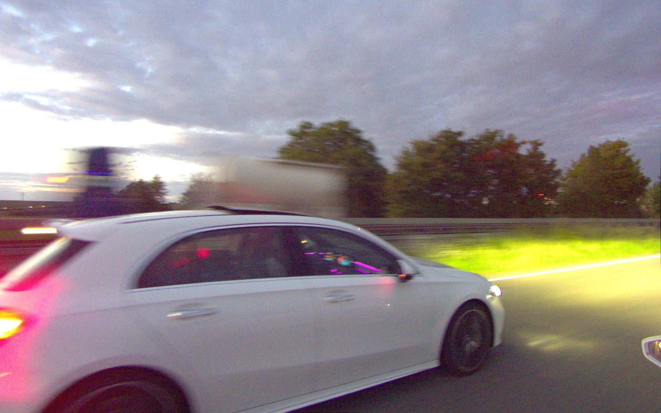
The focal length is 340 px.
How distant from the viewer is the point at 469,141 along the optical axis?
30288 mm

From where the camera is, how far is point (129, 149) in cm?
1222

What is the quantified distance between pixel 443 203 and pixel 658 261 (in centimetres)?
1964

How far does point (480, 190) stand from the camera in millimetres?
33742

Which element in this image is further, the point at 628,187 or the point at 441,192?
the point at 628,187

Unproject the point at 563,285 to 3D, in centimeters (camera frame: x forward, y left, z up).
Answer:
(689, -468, -149)

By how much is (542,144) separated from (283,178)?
3352cm

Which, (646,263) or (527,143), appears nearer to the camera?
(646,263)

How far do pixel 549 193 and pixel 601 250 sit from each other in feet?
94.7

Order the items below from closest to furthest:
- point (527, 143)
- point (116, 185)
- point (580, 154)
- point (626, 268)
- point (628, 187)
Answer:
point (626, 268), point (116, 185), point (527, 143), point (580, 154), point (628, 187)

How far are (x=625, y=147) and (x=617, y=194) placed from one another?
6.77m

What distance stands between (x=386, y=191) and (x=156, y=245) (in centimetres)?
2880

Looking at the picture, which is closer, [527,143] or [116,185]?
[116,185]

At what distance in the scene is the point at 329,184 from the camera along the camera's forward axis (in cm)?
1627

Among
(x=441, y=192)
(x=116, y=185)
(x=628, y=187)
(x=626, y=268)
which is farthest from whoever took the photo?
(x=628, y=187)

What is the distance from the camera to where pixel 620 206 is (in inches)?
1867

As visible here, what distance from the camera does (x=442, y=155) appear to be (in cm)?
2923

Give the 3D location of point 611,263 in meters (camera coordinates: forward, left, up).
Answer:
(9.70, -7.96, -1.49)

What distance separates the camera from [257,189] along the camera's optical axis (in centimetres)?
1461

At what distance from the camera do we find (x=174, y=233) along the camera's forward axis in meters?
2.03

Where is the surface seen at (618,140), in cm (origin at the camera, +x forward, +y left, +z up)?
(4417, -3719, 861)

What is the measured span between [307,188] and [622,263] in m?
11.5

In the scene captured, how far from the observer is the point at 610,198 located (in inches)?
1731
